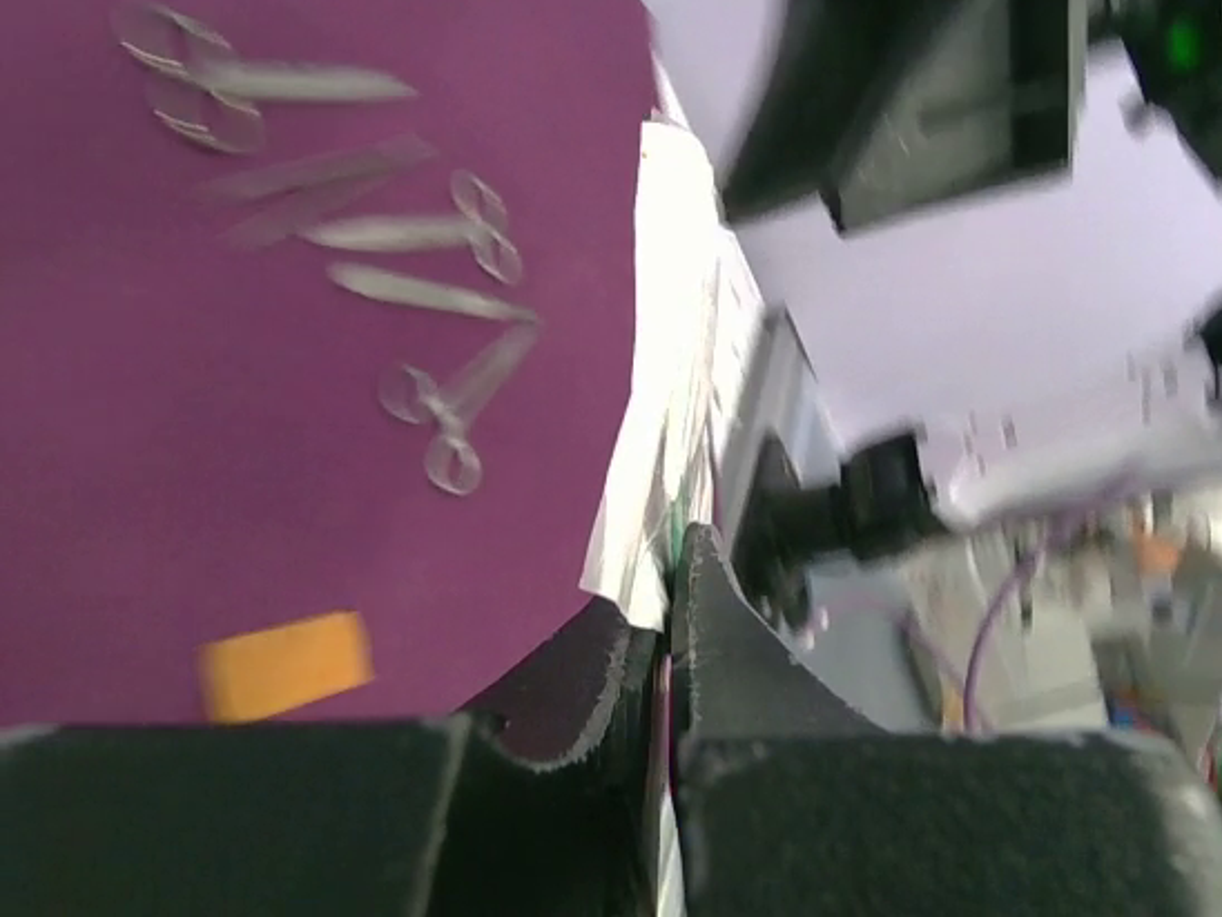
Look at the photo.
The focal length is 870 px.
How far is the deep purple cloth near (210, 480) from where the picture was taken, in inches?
10.4 inches
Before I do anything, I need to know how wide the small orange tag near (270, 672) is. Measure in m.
0.025 meters
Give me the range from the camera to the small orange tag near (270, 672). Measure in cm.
26.6 centimeters
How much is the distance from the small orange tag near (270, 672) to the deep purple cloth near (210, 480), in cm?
6.2 centimeters
